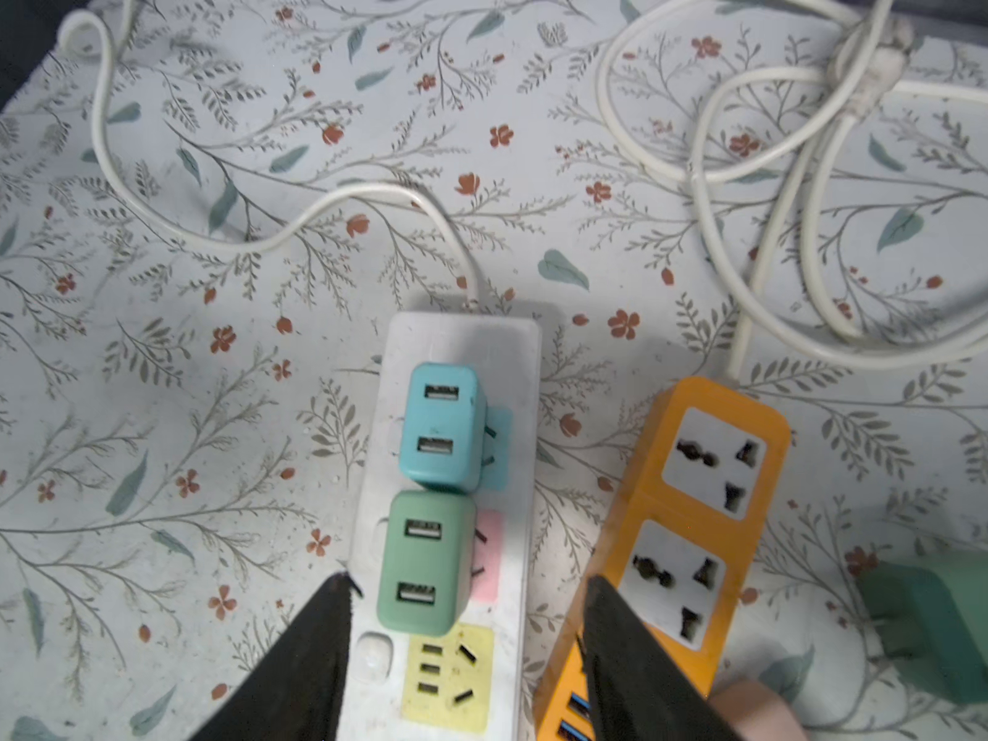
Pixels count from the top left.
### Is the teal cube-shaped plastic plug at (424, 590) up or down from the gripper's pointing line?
down

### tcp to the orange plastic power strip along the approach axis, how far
approximately 2.4 inches

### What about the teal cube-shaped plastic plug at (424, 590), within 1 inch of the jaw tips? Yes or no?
no

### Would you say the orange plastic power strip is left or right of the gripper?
right

